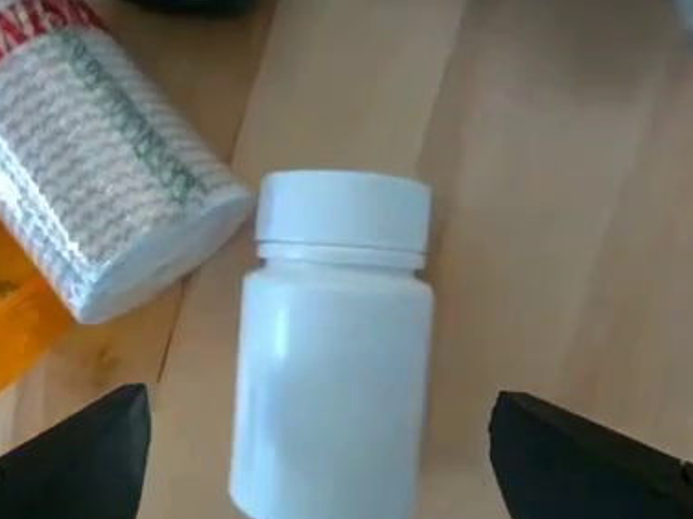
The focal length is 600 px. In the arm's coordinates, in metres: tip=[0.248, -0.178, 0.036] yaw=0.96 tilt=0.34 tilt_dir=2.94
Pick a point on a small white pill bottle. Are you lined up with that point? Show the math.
Small white pill bottle: pixel (336, 319)
Spot straight below the gripper: (321, 404)
Error right in the picture ≈ 0.003 m
Error up in the picture ≈ 0.017 m
Picture right, in the arm's axes = (cos(yaw), sin(yaw)) = (cos(0.96), sin(0.96)) = (0.574, 0.819)
Picture up, in the arm's axes = (-sin(yaw), cos(yaw)) = (-0.819, 0.574)
Move = error right × picture right + error up × picture up = 0.003 × (0.574, 0.819) + 0.017 × (-0.819, 0.574) = (-0.012, 0.012) m
Target = tip + move = (0.248, -0.178) + (-0.012, 0.012) = (0.236, -0.166) m
Length of the move = √((-0.012)² + 0.012²) = 0.017 m
Lined up (within 0.02 m)? 0.017 < 0.02, so yes
